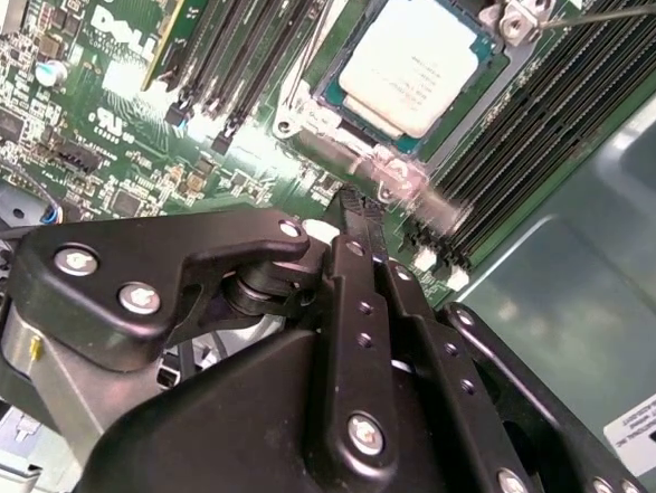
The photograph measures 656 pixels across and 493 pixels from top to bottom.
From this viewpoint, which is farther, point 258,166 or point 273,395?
point 258,166

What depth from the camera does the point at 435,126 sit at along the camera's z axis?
188mm

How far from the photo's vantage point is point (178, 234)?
0.089 m

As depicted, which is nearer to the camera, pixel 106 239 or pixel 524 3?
pixel 106 239

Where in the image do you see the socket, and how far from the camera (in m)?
[317,123], 0.185 m

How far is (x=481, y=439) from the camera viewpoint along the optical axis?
7.2 cm

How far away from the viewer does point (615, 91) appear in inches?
7.15

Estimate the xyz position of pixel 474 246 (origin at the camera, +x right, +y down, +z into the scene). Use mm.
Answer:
(71, 0, 216)

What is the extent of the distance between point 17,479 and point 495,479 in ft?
0.700

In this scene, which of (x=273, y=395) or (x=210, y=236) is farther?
(x=210, y=236)

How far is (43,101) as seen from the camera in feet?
0.605

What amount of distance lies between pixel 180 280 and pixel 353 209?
8.8cm

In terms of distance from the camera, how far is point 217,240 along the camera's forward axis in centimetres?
9.4

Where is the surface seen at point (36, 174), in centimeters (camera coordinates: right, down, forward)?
(-13.6, -3.4, 20.2)

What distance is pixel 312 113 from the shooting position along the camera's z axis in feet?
0.599

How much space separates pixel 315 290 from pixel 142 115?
12.6 cm

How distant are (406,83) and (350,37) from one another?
0.028 m

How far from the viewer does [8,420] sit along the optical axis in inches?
7.41
